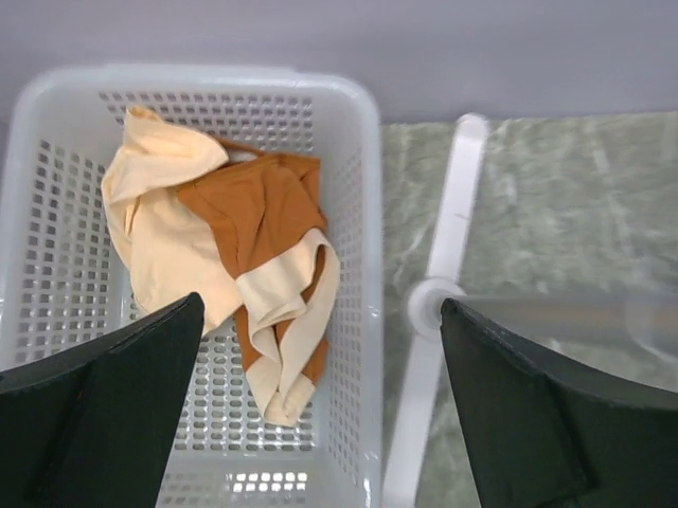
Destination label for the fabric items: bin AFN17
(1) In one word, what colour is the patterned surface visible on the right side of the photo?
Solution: Grey
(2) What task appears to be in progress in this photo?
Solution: A gripper appears to be handling fabric items, either placing them in a container or taking them out.
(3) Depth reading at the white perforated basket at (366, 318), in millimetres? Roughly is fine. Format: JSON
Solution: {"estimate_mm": 287}
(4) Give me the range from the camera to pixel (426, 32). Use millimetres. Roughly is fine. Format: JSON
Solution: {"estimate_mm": 285}
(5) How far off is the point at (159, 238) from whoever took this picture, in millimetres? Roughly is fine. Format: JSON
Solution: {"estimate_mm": 323}
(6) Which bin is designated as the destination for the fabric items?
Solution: Bin AFN17
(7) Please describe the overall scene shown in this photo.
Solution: The photo looks down past two dark gripper fingers at a pale container with many small holes, which holds crumpled fabric in cream and rust-orange. To the right, a white bar and a blurred rod-like piece are visible above a mottled surface. A plain pale area runs along the top of the view.
